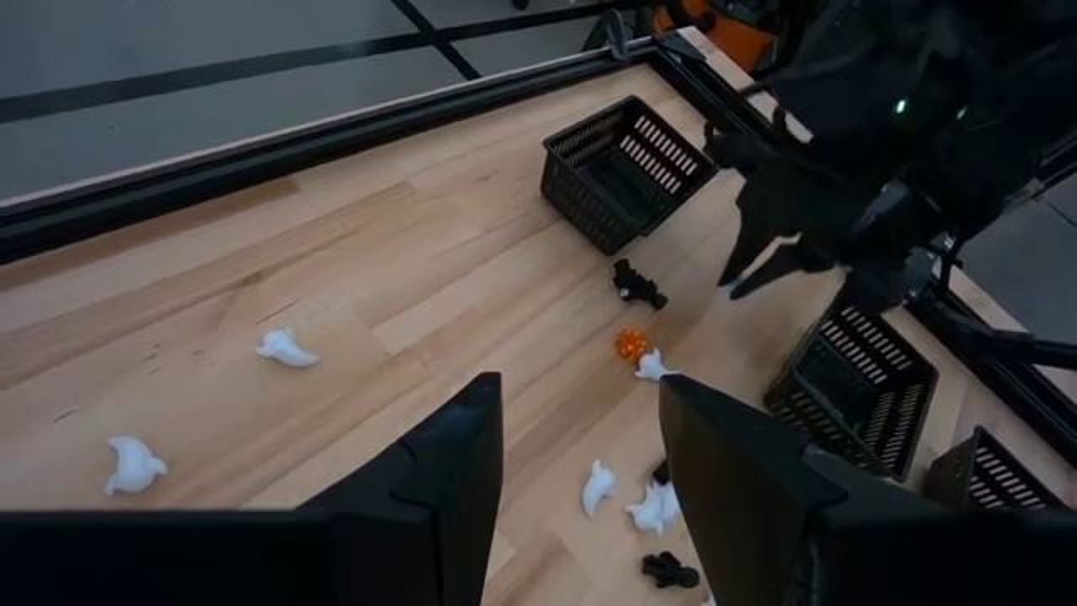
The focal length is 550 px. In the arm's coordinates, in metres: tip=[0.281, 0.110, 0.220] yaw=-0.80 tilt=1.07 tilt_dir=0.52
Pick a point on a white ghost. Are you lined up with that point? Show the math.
White ghost: at (140, 465)
Going straight down, the gripper lands at: (380, 600)
Error right in the picture ≈ -0.124 m
Error up in the picture ≈ 0.048 m
Picture right, in the arm's axes = (cos(yaw), sin(yaw)) = (cos(-0.80), sin(-0.80)) = (0.697, -0.717)
Picture up, in the arm's axes = (-sin(yaw), cos(yaw)) = (0.717, 0.697)
Move = error right × picture right + error up × picture up = -0.124 × (0.697, -0.717) + 0.048 × (0.717, 0.697) = (-0.052, 0.122) m
Target = tip + move = (0.281, 0.110) + (-0.052, 0.122) = (0.229, 0.232) m
Length of the move = √((-0.052)² + 0.122²) = 0.133 m
Lined up (within 0.02 m)? 0.133 ≥ 0.02, so no
